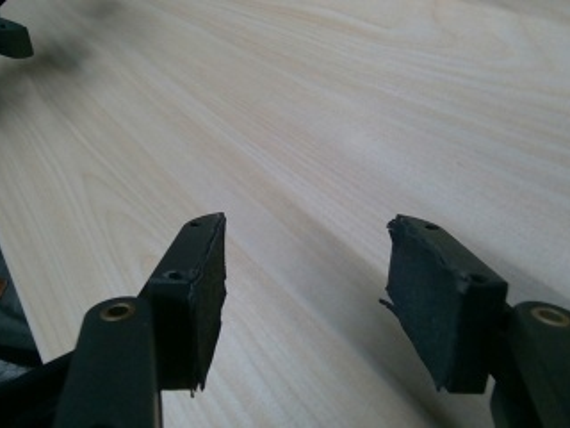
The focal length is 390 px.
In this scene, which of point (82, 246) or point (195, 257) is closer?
point (195, 257)

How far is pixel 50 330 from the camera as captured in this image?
0.622 feet

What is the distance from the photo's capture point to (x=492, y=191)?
13.8 centimetres

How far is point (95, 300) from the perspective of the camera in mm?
187

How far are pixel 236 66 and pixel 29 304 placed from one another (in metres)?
0.174

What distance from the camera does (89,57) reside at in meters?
0.295

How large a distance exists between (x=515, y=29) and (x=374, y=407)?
0.514 feet

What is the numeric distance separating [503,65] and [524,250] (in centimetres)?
7.8

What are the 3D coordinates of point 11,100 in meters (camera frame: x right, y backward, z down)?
(-0.233, -0.319, -0.097)

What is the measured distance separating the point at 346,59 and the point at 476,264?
0.470 feet

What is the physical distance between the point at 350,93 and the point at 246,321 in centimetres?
11.2

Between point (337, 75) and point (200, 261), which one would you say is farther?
point (337, 75)

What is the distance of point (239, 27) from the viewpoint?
0.235 metres

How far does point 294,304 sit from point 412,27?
0.453 feet

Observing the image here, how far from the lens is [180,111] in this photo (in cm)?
22.3

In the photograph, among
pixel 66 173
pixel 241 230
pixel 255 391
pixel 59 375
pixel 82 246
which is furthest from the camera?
pixel 66 173

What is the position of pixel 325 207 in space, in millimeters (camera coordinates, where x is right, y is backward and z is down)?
(16, -160, -3)

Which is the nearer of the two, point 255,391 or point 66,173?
point 255,391

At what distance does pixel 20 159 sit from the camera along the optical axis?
273 millimetres

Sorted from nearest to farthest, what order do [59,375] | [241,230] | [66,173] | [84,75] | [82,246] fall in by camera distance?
[59,375], [241,230], [82,246], [66,173], [84,75]

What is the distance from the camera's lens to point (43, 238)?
224 mm

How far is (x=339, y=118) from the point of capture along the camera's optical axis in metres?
0.177

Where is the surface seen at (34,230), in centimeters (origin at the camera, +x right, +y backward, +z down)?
(-15.3, -23.0, 1.0)
